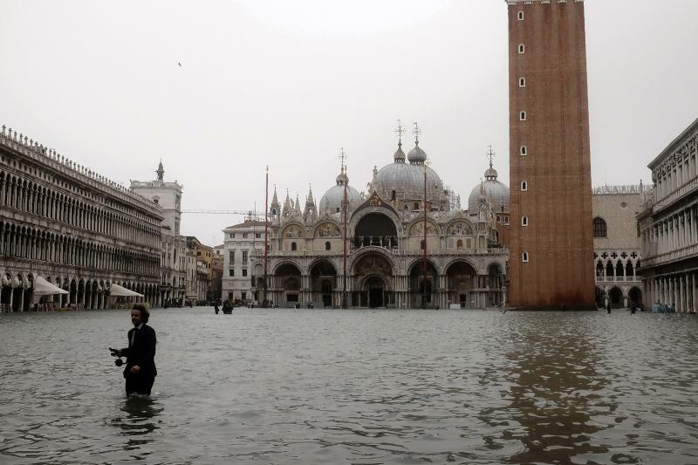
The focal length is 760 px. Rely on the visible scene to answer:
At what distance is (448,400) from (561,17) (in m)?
58.7

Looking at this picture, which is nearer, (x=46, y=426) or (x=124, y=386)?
(x=46, y=426)

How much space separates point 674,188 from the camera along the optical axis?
50.5 meters

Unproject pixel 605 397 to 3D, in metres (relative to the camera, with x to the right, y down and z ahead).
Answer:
(3.40, 2.19, 10.13)

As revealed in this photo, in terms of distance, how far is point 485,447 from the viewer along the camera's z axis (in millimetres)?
7039

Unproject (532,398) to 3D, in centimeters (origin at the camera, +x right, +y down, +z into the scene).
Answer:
(241, 217, 1002)

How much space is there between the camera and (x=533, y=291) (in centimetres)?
6147

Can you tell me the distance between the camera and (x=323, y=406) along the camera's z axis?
374 inches

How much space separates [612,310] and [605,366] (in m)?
57.7

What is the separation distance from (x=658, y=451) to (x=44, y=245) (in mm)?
53138

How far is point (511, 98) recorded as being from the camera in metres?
63.0

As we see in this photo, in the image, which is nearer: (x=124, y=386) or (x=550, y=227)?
(x=124, y=386)

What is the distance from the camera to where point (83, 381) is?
11.8 m

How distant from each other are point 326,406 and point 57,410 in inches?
127

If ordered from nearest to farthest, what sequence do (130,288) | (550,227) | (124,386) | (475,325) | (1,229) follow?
(124,386) → (475,325) → (1,229) → (550,227) → (130,288)

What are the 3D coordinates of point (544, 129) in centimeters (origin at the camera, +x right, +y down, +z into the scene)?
(1582, -835, 6197)

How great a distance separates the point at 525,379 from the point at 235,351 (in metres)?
8.13

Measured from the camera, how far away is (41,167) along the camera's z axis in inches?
2104

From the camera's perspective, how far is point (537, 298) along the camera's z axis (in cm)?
6138

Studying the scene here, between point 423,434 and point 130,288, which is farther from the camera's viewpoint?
point 130,288

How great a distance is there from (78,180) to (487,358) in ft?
169

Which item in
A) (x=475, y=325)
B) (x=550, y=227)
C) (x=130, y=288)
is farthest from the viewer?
(x=130, y=288)

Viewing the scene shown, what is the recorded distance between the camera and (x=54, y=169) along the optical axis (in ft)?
182
